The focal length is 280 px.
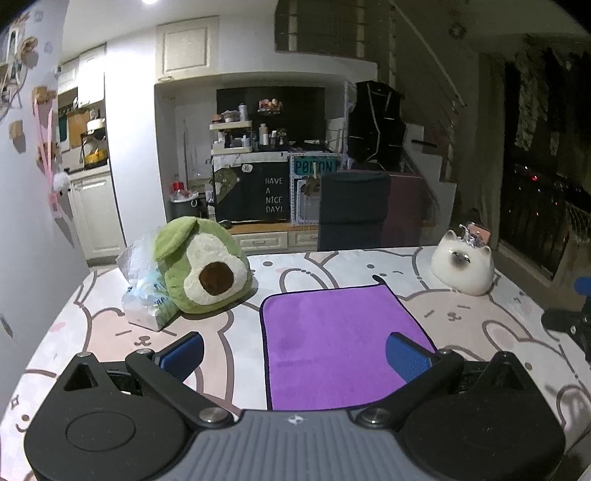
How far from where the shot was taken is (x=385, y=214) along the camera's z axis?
139.5 centimetres

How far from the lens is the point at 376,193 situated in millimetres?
1315

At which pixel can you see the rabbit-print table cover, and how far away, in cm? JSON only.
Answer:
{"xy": [110, 325], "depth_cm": 46.6}

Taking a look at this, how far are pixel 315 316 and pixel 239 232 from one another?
178.3 centimetres

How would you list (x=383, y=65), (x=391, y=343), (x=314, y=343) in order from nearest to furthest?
(x=391, y=343)
(x=314, y=343)
(x=383, y=65)

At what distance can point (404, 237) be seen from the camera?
217.8 cm

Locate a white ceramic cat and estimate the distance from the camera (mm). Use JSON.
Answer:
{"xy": [464, 264], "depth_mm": 556}

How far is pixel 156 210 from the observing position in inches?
77.85

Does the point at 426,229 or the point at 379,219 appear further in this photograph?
the point at 426,229

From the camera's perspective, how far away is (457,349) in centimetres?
42.5

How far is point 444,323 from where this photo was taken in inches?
19.20

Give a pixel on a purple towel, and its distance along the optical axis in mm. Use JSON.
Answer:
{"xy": [332, 332], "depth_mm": 471}

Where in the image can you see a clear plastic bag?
(144, 291)

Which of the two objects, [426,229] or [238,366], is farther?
[426,229]

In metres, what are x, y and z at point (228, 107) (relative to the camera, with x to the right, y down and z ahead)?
(-0.570, -1.392, 2.029)

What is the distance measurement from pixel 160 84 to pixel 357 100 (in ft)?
4.798

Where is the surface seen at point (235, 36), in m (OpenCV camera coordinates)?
(-0.410, -1.633, 1.381)

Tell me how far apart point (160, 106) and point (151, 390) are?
2299mm

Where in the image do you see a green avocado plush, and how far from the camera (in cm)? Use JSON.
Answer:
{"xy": [201, 266], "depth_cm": 48.7}

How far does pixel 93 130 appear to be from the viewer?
1579 mm

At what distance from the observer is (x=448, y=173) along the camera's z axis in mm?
2170

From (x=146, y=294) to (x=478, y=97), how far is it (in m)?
3.422
